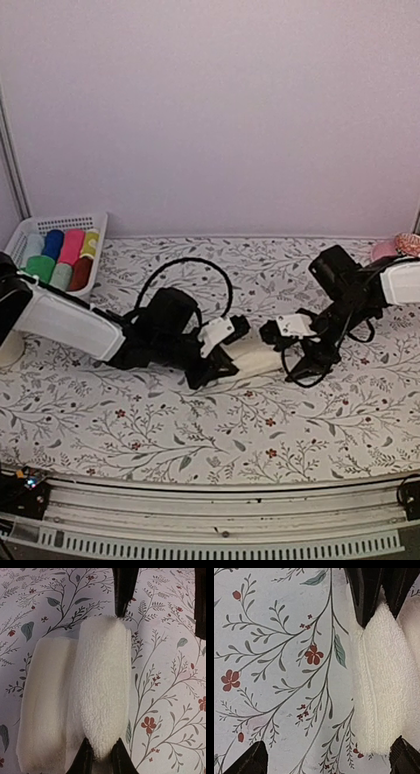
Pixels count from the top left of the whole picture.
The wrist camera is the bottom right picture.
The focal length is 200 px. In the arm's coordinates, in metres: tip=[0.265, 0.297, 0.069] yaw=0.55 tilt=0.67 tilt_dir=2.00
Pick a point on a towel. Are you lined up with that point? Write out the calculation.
Towel: at (386, 678)
Where the gripper would land if lowered vertically: (321, 729)
Gap right in the image ≈ 0.036 m
Gap up in the image ≈ 0.037 m
Image right, in the arm's axes = (cos(yaw), sin(yaw)) = (cos(0.55), sin(0.55)) = (0.853, 0.523)
Image up, in the arm's axes = (-sin(yaw), cos(yaw)) = (-0.523, 0.853)
Move = gap right × image right + gap up × image up = 0.036 × (0.853, 0.523) + 0.037 × (-0.523, 0.853) = (0.011, 0.050) m
Goal = tip + move = (0.265, 0.297) + (0.011, 0.050) = (0.276, 0.347) m
Distance to move = √(0.011² + 0.050²) = 0.051 m
Lined up (within 0.02 m)? 0.051 ≥ 0.02, so no
